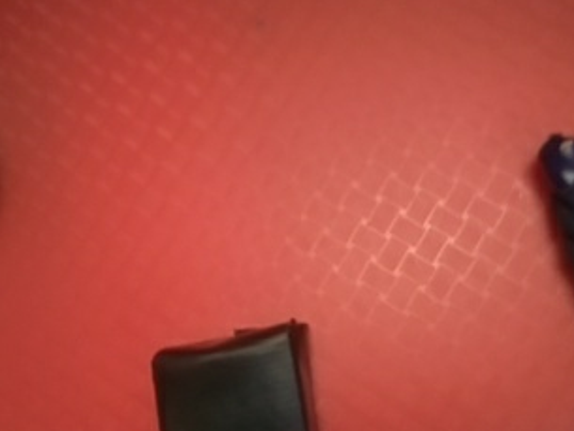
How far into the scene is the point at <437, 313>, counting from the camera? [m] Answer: 0.176 m
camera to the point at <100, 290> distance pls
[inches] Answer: 7.6 in
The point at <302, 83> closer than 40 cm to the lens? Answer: Yes
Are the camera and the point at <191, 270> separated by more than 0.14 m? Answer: Yes
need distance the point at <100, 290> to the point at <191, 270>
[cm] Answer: 3.0 cm
